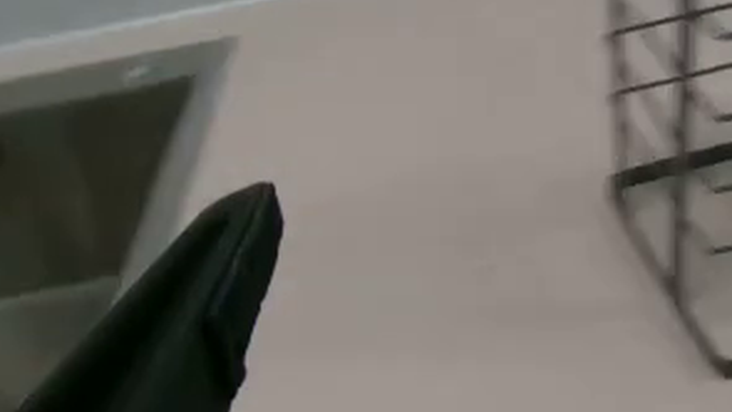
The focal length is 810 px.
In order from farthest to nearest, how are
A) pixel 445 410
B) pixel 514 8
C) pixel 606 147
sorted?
pixel 514 8, pixel 606 147, pixel 445 410

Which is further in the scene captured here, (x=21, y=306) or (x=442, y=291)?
(x=21, y=306)

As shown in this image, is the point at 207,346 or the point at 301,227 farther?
the point at 301,227

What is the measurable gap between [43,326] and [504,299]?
462mm

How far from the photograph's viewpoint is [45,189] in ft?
2.40

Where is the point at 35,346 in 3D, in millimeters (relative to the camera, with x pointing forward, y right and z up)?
(721, -262, -115)

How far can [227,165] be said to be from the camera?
1.950 feet

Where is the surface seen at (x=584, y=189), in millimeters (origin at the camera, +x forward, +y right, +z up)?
(479, 133, 11)

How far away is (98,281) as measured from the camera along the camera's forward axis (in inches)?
29.79

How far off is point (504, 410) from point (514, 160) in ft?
0.66

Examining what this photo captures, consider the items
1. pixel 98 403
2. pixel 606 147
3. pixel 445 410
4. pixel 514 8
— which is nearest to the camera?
pixel 98 403

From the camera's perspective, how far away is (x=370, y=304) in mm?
447

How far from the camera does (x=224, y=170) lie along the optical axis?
23.20 inches

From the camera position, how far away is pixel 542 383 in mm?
372

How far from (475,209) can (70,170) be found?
0.38 metres

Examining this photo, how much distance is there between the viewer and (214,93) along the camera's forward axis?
2.232ft

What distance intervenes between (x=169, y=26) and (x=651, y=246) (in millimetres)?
536

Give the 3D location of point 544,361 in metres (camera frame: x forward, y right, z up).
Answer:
(0.383, 0.087, -0.075)

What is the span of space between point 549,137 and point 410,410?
229mm

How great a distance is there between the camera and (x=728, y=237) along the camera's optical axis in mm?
413

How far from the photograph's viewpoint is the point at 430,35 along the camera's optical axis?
683mm

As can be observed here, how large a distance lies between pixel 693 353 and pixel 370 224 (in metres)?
0.22

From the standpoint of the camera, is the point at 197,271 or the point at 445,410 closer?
the point at 197,271
